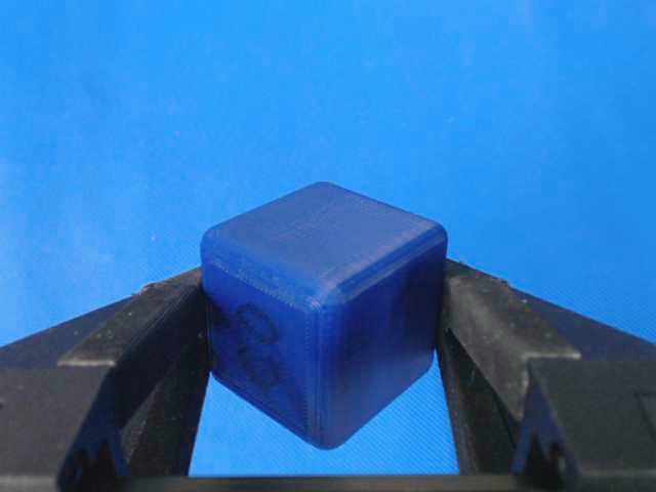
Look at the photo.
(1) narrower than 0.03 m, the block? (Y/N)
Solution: N.
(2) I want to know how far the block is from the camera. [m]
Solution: 0.123
